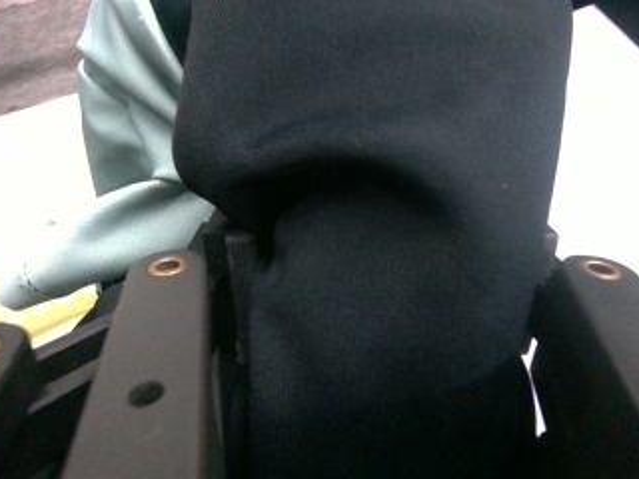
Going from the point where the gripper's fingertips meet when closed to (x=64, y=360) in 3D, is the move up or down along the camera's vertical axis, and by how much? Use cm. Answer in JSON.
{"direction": "down", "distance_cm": 2.5}

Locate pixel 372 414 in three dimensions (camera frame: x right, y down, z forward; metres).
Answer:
(0.009, 0.030, 0.074)

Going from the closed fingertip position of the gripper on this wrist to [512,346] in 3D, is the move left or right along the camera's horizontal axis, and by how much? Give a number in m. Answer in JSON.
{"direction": "right", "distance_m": 0.027}

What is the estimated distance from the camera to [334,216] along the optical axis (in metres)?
0.075

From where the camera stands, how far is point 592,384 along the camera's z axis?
63 mm

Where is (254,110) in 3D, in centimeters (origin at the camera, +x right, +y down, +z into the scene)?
(-1.1, -2.2, 7.5)

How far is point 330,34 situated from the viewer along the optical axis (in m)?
0.071

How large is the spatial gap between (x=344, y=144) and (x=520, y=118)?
3.0cm

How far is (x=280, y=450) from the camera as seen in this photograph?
7.6 centimetres

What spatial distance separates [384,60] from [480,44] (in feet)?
0.051

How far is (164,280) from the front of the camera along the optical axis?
7.6cm

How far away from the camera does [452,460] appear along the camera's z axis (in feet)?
0.254

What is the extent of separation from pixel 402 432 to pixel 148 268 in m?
0.054

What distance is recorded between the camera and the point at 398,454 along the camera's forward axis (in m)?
0.077

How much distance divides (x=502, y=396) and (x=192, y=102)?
77 millimetres

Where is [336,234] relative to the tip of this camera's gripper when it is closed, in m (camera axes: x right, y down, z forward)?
(-0.005, 0.004, -0.033)

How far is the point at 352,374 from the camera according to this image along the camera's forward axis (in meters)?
0.073

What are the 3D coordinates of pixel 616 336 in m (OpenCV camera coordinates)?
(0.044, 0.015, 0.063)

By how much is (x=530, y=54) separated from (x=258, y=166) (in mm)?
49

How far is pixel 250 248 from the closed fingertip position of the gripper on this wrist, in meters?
0.033

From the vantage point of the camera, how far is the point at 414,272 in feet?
0.236

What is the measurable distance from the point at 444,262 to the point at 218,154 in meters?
0.043
